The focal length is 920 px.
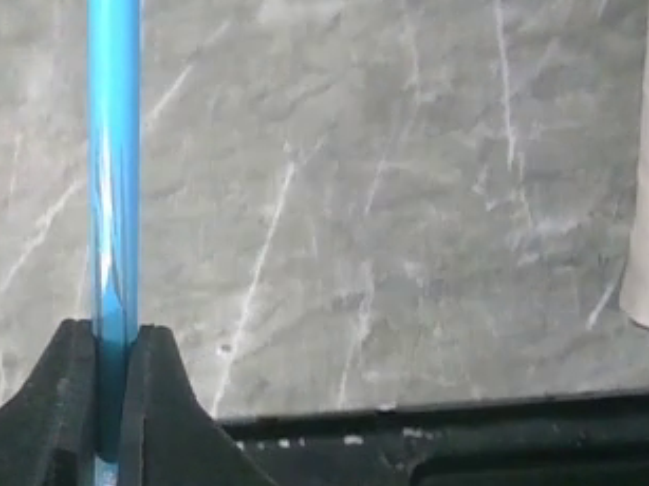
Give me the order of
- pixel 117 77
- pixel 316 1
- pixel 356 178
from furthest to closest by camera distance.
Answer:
1. pixel 356 178
2. pixel 316 1
3. pixel 117 77

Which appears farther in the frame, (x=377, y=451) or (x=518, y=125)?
(x=377, y=451)

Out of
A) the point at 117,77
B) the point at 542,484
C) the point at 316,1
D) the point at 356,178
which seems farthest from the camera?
the point at 542,484

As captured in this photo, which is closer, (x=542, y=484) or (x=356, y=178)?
(x=356, y=178)

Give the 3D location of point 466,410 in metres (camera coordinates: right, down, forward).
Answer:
(0.043, 0.053, 0.304)

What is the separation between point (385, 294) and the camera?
0.930 feet

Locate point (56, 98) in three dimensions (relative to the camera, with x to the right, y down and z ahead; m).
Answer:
(-0.076, -0.041, 0.250)

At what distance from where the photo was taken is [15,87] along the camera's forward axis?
0.248 m

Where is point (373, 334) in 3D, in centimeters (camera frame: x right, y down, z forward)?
(1.3, 2.8, 28.9)

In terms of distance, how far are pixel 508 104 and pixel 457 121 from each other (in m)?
0.014

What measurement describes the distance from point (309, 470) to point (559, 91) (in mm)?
143

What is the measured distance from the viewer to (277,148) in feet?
0.856

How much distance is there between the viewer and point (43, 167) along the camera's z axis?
0.259 m

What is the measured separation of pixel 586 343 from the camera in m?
0.294

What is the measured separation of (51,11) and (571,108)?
14.2 cm

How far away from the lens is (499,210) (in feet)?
0.895

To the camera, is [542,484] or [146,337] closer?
[146,337]

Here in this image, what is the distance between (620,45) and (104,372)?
18.7 centimetres

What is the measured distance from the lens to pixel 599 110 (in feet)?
0.858

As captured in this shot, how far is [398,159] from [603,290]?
0.074 metres

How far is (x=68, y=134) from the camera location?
255mm

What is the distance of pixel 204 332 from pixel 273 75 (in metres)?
0.085

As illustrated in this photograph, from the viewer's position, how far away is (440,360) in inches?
11.60
